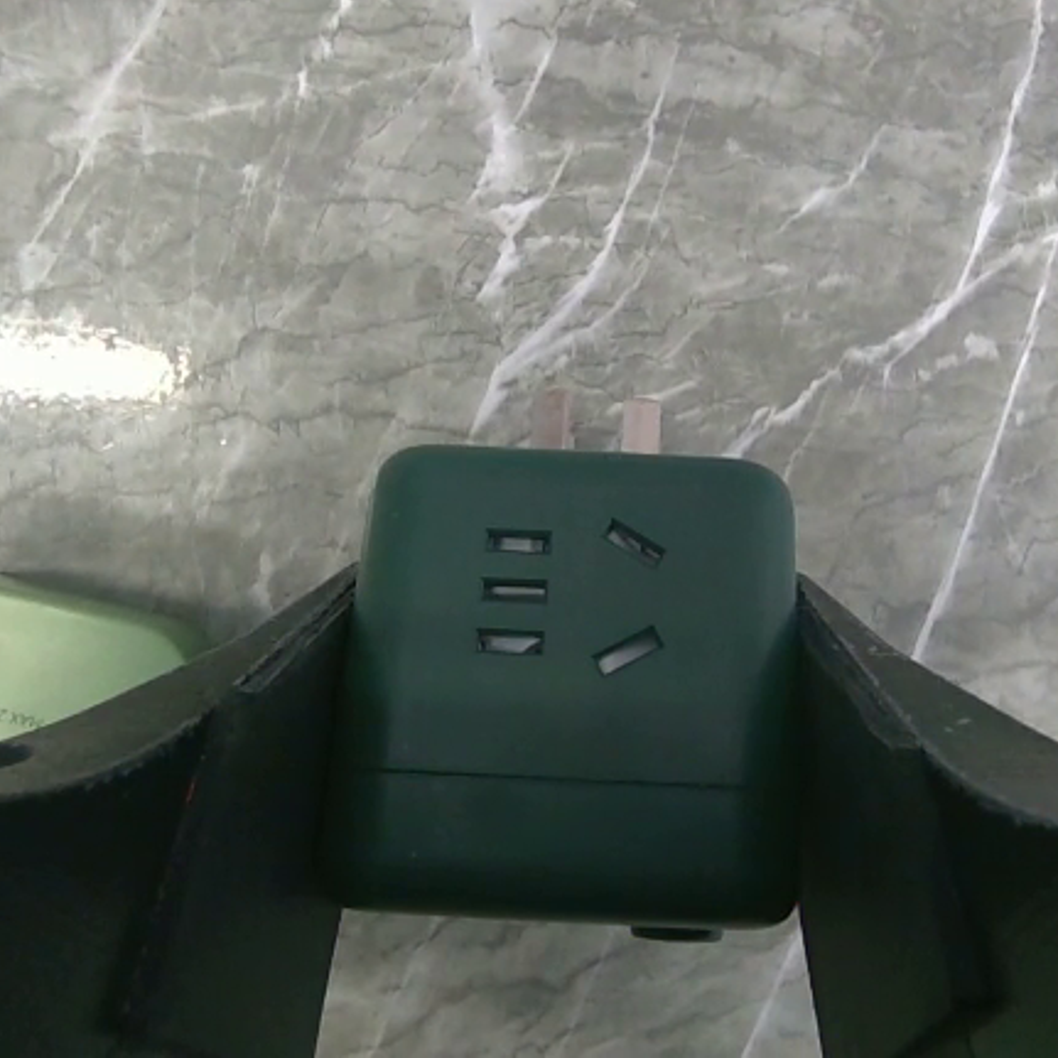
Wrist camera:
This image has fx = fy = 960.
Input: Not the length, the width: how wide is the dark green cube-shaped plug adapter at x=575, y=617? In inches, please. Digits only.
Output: 2.2
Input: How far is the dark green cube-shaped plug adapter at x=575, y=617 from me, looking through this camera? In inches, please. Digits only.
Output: 4.7
